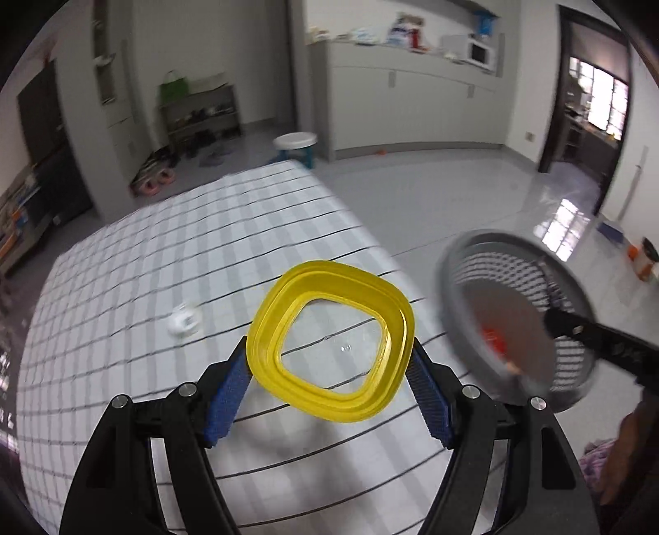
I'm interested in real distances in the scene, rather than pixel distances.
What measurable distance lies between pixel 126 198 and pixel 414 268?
199.0 cm

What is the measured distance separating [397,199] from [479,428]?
1.279 m

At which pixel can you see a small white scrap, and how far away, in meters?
[183, 321], 0.244 meters

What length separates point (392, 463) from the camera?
0.151m

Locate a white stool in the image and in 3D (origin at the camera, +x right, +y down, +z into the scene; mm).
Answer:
(295,143), at (-204, -776, 1334)

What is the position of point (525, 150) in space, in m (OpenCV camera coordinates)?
(2.019, -1.295, 1.778)

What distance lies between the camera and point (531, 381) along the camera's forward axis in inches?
6.09

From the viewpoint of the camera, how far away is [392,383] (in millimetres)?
94

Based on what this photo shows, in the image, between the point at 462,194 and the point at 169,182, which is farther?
the point at 169,182

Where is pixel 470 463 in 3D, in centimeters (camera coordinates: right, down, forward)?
(3.5, 4.6, 4.2)

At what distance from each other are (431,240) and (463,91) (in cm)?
152.0

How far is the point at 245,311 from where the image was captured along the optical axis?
10.04 inches

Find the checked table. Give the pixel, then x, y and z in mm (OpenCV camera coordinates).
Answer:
(165, 267), at (-235, -12, 307)

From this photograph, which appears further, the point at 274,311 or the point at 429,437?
the point at 429,437

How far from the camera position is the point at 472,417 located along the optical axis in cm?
5.8

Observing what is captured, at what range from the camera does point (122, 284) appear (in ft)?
0.940

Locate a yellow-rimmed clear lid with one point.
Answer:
(332,346)

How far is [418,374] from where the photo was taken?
0.300ft

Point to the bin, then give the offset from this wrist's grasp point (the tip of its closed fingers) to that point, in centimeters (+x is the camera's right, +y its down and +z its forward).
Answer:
(466, 254), offset (19.0, -6.4, 18.5)

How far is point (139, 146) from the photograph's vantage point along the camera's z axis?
1.600 m

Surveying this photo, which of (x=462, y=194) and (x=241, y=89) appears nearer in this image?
(x=462, y=194)

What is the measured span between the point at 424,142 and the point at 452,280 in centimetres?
187.6
